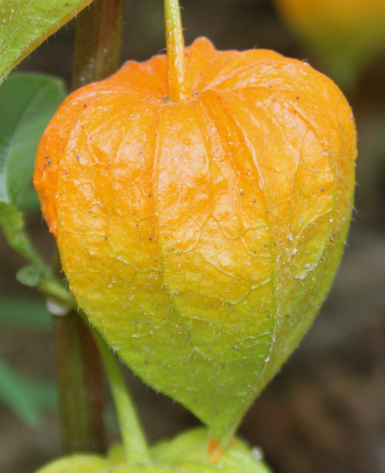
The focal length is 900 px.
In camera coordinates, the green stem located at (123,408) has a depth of fourteen centimetres.
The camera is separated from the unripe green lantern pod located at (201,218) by eleven centimetres.
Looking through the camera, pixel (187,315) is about eleven centimetres away.
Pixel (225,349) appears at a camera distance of twelve centimetres.
